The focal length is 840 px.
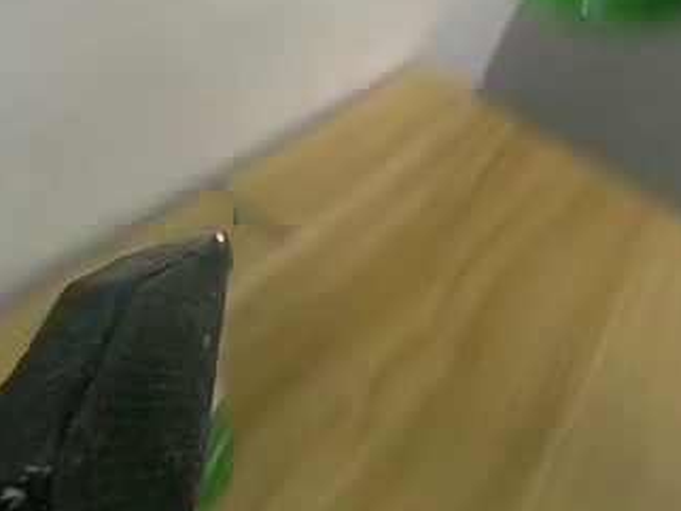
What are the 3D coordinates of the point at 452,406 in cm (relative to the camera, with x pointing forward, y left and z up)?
(35.1, -4.7, -6.2)

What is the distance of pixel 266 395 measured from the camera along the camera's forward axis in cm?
33.2

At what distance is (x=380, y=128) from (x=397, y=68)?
2.07 inches

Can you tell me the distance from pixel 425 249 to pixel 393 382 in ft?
0.301

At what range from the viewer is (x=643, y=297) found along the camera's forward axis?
0.440 meters

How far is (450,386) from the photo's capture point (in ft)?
1.172

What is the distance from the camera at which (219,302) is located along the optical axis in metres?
0.101

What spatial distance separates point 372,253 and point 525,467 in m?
0.128

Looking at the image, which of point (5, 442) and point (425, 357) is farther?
point (425, 357)

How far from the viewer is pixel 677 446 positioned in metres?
0.365

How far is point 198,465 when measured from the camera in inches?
3.50

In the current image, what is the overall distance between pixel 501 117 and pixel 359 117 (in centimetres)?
10.7

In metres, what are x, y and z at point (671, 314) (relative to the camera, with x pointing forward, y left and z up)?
(0.438, -0.178, -0.032)

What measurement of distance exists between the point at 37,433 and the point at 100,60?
24.9 cm

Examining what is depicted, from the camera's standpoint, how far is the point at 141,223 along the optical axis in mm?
387

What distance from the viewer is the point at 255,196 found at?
1.380 feet

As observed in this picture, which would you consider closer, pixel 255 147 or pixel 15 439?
pixel 15 439

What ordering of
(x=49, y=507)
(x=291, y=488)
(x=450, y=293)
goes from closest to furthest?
(x=49, y=507) < (x=291, y=488) < (x=450, y=293)

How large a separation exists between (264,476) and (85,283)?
9.10 inches

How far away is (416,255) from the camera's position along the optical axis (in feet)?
1.369

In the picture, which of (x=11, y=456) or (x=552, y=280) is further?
(x=552, y=280)

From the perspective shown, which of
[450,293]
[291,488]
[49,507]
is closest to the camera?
[49,507]

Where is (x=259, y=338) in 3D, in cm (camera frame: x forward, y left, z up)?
(35.3, 3.3, -3.3)
